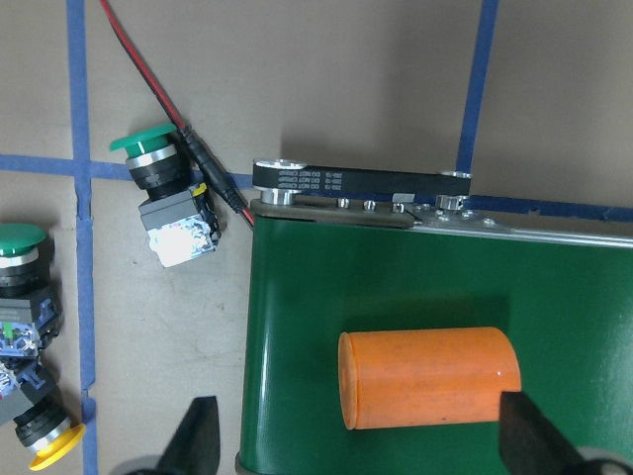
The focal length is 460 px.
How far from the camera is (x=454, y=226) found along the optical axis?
23.4 centimetres

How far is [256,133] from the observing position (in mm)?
284

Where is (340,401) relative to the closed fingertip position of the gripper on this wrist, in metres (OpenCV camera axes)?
(-0.001, 0.030, 0.089)

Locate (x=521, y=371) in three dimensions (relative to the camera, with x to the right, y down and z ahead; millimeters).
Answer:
(113, 74, 255)

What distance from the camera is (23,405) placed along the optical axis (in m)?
0.286

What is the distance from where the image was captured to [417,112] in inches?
11.32

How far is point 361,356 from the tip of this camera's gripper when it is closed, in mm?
57

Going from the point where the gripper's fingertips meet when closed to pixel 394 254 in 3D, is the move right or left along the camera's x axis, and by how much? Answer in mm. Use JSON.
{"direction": "right", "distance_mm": 26}

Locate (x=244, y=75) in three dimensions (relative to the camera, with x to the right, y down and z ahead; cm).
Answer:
(-4.5, -9.8, 27.6)

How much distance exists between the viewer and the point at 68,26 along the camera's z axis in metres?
0.263

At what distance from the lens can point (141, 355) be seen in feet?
1.032

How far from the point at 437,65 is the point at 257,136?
4.68 inches

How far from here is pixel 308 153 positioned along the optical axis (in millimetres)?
289

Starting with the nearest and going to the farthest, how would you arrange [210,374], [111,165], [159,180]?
[159,180] < [111,165] < [210,374]

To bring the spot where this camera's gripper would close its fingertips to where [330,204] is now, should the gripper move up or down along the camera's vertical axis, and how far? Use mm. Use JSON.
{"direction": "up", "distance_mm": 76}

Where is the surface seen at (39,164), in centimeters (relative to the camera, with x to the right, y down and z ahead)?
(-17.2, -4.6, 28.0)

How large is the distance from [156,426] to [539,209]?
0.307 metres

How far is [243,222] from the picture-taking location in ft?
0.975

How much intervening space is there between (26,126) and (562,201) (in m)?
0.344

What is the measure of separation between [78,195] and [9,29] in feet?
0.329

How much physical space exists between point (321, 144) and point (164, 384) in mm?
197

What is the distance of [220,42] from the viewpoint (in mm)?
270

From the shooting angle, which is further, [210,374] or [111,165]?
[210,374]

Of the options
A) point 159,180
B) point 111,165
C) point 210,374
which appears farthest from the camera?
point 210,374

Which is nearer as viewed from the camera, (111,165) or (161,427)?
(111,165)

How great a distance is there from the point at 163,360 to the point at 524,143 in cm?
28.2

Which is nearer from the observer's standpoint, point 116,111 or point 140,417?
point 116,111
